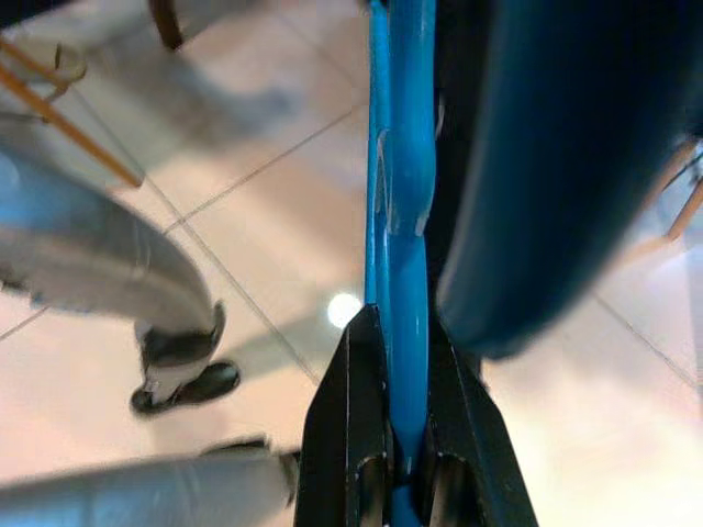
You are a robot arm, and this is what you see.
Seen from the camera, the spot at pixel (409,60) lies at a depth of 0.06 m.
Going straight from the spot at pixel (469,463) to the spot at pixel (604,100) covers 0.07 m.
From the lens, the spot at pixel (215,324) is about 0.53 m away.
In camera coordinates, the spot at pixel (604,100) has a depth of 0.09 m.
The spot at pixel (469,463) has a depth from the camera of 0.06 m.
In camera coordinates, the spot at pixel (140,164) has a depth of 1.04 m.
